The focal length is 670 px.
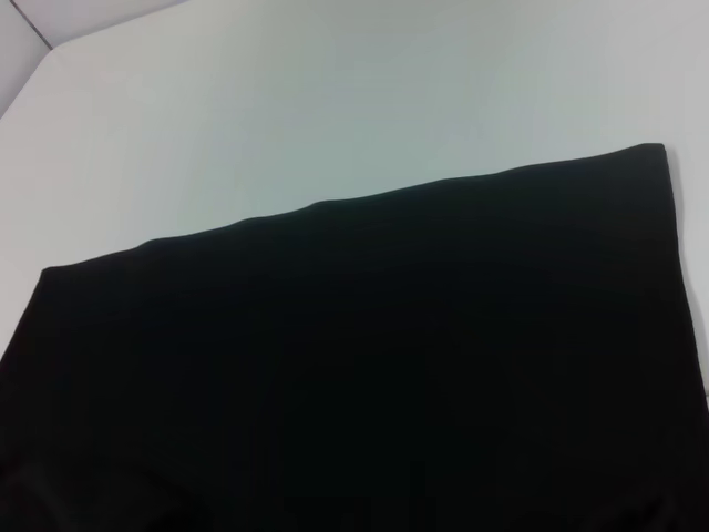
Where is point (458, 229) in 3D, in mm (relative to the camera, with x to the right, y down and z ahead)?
(66, -26, 456)

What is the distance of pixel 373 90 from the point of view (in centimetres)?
60.7

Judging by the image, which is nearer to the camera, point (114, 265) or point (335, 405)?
point (335, 405)

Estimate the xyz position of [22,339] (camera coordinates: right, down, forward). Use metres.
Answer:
(-0.288, 0.061, 0.576)

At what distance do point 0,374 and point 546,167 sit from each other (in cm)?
46.2

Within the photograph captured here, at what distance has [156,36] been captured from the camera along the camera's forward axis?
88.2 cm

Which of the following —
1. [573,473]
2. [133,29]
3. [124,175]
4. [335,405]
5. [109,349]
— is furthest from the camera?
[133,29]

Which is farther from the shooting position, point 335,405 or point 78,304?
point 78,304

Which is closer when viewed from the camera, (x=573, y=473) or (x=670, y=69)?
(x=573, y=473)

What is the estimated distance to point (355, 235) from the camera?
19.42 inches

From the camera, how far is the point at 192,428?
440 millimetres

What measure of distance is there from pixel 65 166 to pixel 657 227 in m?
0.62

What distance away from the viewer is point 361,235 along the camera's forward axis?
0.49m

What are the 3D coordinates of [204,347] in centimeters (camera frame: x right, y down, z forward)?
(-11.3, 5.7, 48.3)

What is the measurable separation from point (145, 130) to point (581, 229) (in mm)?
501

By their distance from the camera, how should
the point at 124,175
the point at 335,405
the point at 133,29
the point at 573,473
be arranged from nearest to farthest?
the point at 573,473, the point at 335,405, the point at 124,175, the point at 133,29

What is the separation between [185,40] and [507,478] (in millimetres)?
696

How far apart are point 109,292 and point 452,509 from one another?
1.182ft

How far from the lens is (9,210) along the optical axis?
739mm

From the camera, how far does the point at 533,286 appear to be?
15.88 inches

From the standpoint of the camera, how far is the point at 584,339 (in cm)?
37.0

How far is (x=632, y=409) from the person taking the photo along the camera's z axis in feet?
1.10

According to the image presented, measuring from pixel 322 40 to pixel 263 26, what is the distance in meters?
0.11
